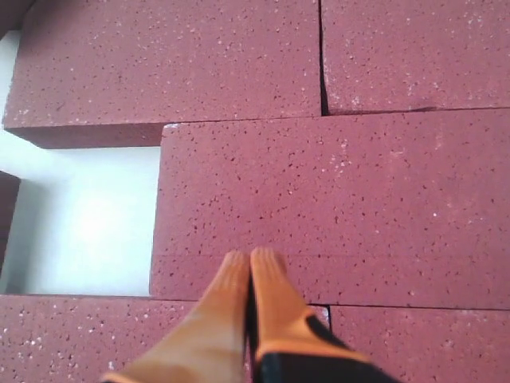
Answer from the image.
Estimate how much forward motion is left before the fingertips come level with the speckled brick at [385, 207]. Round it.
~12 centimetres

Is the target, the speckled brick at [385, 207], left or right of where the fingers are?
Right

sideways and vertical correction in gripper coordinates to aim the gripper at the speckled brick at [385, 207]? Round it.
Right by 8 centimetres, down by 3 centimetres

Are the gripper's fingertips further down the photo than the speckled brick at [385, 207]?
Yes

